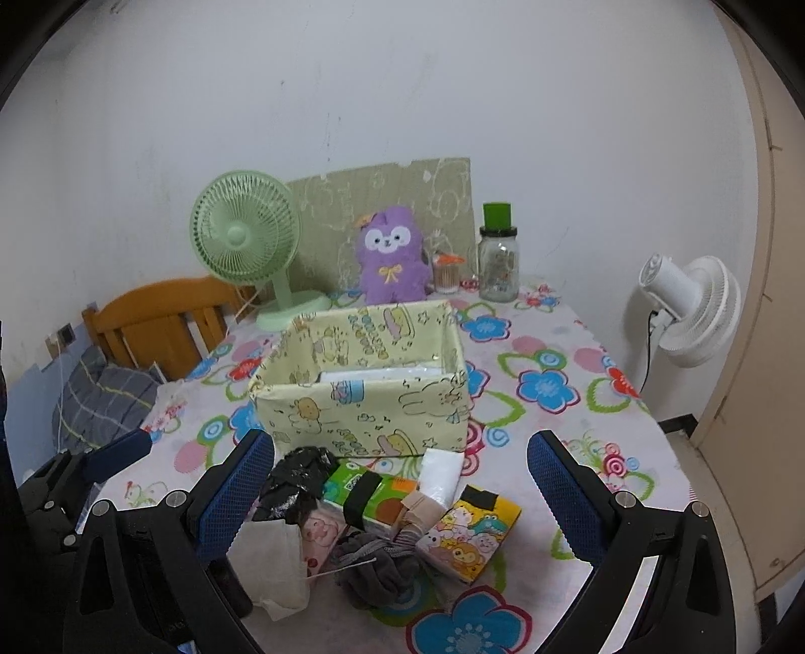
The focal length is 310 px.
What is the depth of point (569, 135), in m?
0.496
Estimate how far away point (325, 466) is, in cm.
25.8
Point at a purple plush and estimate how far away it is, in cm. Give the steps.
Pixel: (395, 273)
Edge pixels: (357, 259), (421, 251)
Span in pixels = √((421 - 357)² + (259 - 251)²) = 64 px
Actual span ≈ 12.8 cm
Distance from the camera = focal length · actual span / span in pixels = 310 · 12.8 / 64 = 62.0 cm
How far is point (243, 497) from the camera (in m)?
0.081
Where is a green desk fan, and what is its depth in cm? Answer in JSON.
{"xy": [244, 221], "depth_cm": 43.7}
